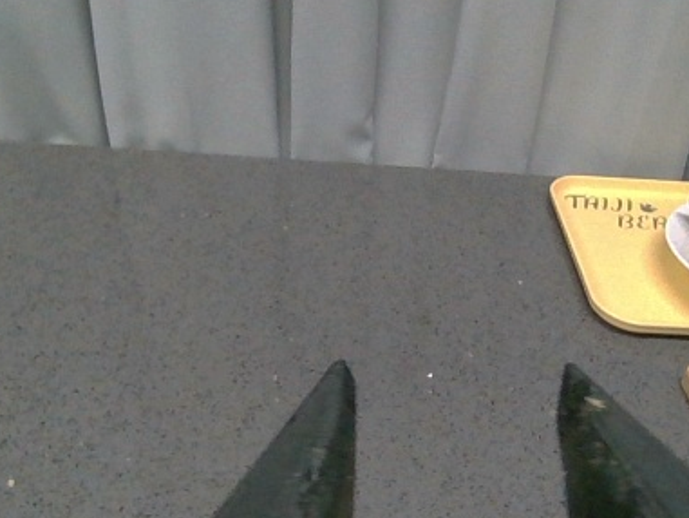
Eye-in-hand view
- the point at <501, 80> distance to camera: 67.0 cm
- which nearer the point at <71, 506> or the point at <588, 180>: the point at <71, 506>
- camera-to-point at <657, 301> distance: 55.2 cm
